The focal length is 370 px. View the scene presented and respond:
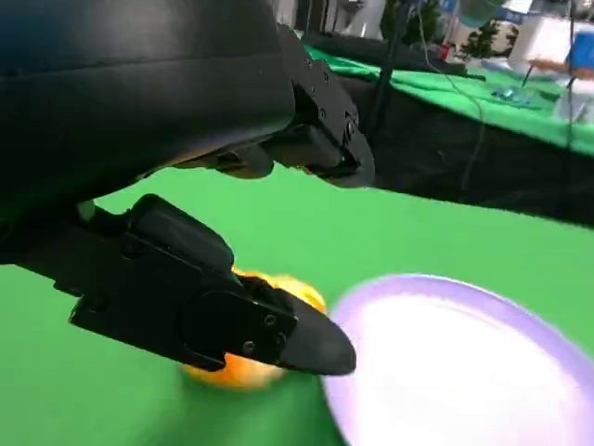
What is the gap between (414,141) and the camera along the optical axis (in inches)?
31.74

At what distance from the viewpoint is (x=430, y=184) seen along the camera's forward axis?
84.5cm

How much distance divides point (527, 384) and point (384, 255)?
16.4 cm

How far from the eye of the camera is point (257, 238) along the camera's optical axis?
368 mm

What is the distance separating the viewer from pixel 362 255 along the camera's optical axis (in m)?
0.37

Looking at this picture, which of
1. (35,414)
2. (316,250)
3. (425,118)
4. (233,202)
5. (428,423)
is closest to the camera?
(35,414)

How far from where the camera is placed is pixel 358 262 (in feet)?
1.18

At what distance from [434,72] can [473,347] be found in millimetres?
828

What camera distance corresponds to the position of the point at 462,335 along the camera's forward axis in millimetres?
285

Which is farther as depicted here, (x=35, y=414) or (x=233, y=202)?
(x=233, y=202)

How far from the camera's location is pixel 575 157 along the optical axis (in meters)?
0.77

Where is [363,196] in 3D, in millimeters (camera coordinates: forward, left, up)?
(493, -82, 38)

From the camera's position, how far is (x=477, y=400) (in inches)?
9.35

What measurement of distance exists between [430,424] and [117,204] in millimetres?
344

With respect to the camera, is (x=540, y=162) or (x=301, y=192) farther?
(x=540, y=162)

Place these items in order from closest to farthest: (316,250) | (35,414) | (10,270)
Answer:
(35,414) < (10,270) < (316,250)

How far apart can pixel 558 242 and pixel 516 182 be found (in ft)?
1.31

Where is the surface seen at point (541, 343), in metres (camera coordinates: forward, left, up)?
(0.277, -0.183, -0.091)

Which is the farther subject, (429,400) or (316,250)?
(316,250)

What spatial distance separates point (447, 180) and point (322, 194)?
18.66 inches

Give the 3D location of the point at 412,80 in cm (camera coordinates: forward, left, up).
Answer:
(79.7, -24.2, 31.6)

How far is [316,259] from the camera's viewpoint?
352 millimetres

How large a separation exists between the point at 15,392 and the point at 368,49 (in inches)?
37.93
